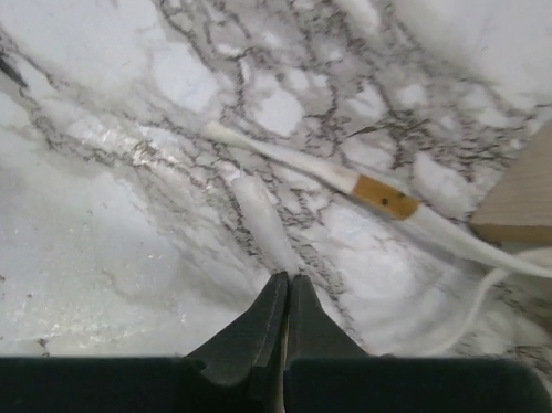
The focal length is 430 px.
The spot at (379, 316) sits 21.0 cm from the camera.
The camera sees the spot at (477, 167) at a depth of 22.0 cm.
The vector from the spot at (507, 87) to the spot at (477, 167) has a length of 4.6 cm.
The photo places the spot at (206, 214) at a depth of 20.1 cm.
